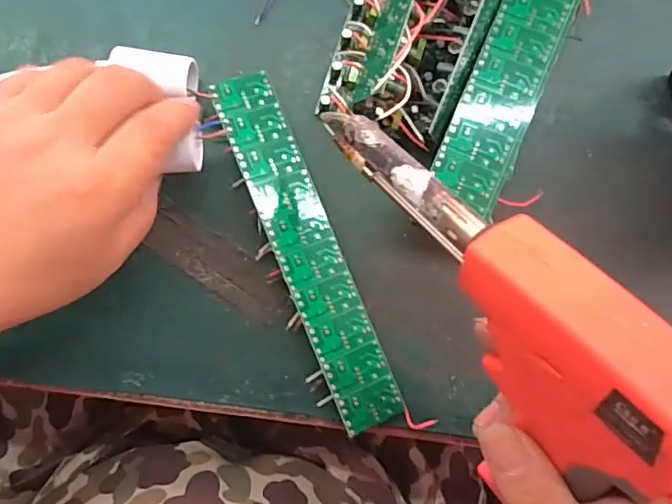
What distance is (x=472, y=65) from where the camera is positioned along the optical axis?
0.304 metres

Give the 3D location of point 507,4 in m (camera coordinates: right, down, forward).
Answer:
(0.095, -0.139, 0.307)

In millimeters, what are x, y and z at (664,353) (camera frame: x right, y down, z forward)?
(89, 28, 152)

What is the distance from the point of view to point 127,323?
30.7cm

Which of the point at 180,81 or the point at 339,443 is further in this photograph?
the point at 339,443

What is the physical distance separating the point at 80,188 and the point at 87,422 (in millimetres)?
274

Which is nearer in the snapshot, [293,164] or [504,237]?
[504,237]

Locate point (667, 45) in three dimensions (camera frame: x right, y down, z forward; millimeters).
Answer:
(202, -127, 342)

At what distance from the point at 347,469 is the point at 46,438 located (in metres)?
0.235

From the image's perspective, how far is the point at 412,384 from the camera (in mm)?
312

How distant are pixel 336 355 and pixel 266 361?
0.044 meters

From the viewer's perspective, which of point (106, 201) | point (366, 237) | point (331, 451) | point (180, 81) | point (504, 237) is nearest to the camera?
point (504, 237)

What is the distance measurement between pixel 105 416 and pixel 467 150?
13.43 inches

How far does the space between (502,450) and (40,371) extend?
0.259m

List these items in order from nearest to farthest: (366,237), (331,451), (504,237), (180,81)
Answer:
(504,237), (180,81), (366,237), (331,451)

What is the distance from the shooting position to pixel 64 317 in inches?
12.18

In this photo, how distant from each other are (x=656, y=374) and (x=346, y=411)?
0.551ft

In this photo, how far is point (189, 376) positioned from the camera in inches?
11.93

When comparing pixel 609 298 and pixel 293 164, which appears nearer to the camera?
pixel 609 298

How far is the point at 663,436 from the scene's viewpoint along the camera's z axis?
0.475 feet

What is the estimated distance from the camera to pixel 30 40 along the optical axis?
308 millimetres

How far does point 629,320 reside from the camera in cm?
15.8

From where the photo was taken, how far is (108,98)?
0.712 feet
